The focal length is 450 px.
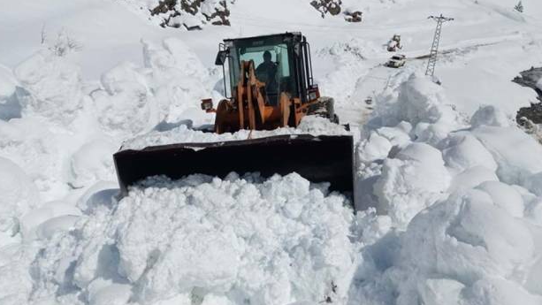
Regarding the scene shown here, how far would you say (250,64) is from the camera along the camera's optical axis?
5.42 m

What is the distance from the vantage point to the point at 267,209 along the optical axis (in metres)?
4.20

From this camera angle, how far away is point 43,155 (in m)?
6.08

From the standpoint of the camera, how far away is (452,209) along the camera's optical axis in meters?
3.31

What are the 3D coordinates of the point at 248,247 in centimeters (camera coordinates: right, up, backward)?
(-19, -83, -393)

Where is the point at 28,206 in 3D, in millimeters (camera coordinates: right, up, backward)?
(-2916, -649, -5427)

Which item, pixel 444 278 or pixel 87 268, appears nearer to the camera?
pixel 444 278

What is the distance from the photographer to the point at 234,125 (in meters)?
5.89

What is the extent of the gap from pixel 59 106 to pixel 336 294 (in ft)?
16.1

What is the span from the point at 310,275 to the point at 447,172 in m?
2.08

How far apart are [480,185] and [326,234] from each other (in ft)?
5.15

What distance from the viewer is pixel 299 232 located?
13.3 feet

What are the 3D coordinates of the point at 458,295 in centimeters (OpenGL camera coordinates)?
(123, -94, -294)

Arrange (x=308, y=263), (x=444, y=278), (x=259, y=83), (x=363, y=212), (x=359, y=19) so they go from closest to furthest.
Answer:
1. (x=444, y=278)
2. (x=308, y=263)
3. (x=363, y=212)
4. (x=259, y=83)
5. (x=359, y=19)

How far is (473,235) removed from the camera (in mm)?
3114

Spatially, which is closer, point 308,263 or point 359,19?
point 308,263

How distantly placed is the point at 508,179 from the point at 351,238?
2139 millimetres

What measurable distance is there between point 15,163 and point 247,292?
387cm

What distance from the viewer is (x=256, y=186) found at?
4.50 m

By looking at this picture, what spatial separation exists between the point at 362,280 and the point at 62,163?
449 cm

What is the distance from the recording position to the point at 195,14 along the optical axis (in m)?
18.1

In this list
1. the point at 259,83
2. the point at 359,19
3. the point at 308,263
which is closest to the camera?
the point at 308,263
